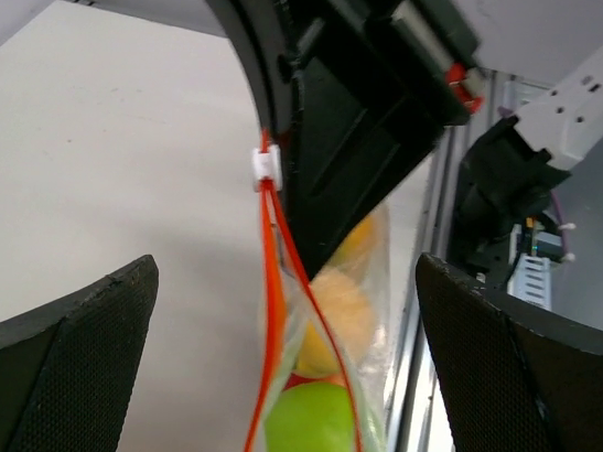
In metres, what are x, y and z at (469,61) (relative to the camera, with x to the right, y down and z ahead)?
(0.057, -0.056, 0.145)

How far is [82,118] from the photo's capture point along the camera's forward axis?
592 mm

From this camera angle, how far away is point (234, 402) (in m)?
0.41

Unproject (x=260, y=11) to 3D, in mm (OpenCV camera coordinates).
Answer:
(-13, -67, 132)

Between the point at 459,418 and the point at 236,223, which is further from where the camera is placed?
the point at 236,223

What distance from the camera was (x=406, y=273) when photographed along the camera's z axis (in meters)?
0.49

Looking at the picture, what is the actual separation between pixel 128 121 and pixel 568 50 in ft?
2.13

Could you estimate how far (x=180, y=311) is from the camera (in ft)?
1.48

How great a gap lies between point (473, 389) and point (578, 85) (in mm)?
365

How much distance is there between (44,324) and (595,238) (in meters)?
0.60

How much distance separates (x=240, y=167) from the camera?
1.835 feet

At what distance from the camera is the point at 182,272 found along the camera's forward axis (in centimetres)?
47.4

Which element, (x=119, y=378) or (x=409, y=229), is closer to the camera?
(x=119, y=378)

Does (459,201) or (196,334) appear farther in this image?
(459,201)

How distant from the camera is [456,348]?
0.12 m

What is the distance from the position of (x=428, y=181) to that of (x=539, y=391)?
50.7 centimetres

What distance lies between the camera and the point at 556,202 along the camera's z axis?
21.62 inches
